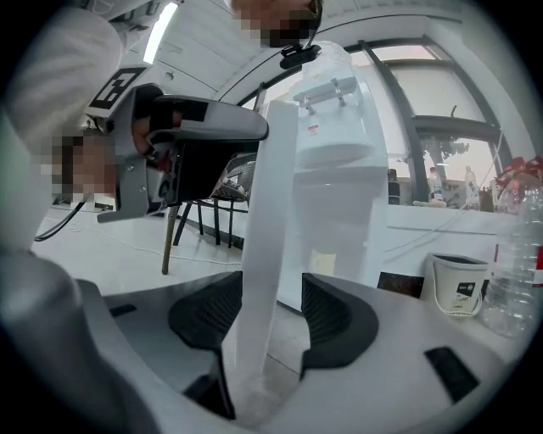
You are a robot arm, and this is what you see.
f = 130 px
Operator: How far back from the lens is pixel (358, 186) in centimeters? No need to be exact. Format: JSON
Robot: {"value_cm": 26}
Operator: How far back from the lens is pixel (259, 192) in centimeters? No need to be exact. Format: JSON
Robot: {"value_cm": 10}
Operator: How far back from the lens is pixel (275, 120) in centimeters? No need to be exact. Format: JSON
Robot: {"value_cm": 11}
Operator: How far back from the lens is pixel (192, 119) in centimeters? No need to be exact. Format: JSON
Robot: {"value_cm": 8}
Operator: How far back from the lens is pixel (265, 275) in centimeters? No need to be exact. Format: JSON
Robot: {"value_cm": 10}
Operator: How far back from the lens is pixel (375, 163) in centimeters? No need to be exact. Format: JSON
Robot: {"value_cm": 22}
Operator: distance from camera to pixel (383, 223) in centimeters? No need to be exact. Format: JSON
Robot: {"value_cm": 23}
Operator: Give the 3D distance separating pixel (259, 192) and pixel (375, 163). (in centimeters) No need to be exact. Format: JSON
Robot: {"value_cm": 28}
